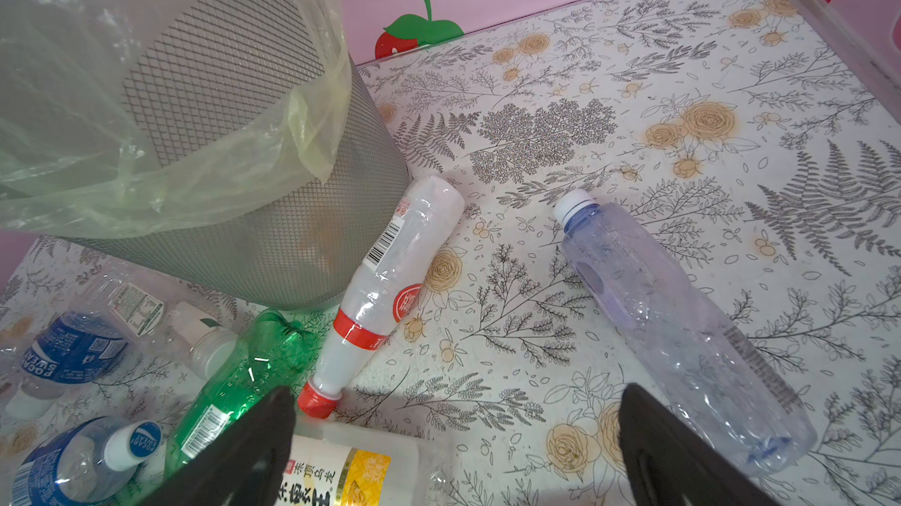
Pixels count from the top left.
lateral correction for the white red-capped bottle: Left
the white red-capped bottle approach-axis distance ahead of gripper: 0.156m
